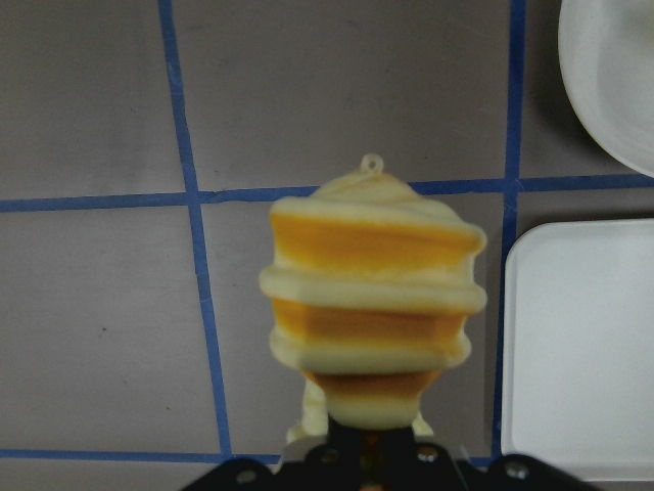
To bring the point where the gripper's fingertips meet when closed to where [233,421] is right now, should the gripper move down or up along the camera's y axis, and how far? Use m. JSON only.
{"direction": "down", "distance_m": 0.099}

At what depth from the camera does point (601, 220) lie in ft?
1.138

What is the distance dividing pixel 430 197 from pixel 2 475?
1.602 ft

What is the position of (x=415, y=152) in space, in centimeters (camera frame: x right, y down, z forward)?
(6.3, -6.7, 34.5)

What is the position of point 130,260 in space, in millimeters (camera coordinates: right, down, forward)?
(-162, 12, 388)

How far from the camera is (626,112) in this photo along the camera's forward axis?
1.050ft

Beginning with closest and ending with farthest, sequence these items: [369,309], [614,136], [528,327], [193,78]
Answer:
[369,309] → [614,136] → [193,78] → [528,327]

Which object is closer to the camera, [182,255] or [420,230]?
[420,230]

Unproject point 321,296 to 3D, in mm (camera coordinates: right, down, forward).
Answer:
(-2, 13, 123)

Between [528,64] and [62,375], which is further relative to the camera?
[62,375]

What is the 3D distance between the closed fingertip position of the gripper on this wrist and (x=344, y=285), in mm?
60

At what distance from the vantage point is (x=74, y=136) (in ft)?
1.192

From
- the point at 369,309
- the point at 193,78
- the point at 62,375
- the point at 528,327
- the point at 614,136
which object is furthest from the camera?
the point at 62,375

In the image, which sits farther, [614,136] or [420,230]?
[614,136]

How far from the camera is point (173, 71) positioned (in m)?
0.344

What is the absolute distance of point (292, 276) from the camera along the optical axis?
12.9cm

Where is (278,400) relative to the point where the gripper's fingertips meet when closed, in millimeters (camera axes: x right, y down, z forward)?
(-56, 77, 252)

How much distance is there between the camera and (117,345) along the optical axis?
16.18 inches

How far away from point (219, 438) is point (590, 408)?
317mm

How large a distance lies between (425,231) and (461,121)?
0.773ft

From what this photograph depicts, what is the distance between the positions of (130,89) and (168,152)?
0.171 ft

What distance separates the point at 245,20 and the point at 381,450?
30.3 centimetres

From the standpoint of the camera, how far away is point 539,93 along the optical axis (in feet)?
1.073

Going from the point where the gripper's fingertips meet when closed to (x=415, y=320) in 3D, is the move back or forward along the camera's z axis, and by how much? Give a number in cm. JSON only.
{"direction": "back", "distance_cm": 3.5}

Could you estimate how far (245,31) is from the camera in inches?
13.07

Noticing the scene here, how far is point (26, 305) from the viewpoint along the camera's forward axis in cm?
40.8

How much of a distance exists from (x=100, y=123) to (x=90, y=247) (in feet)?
0.330
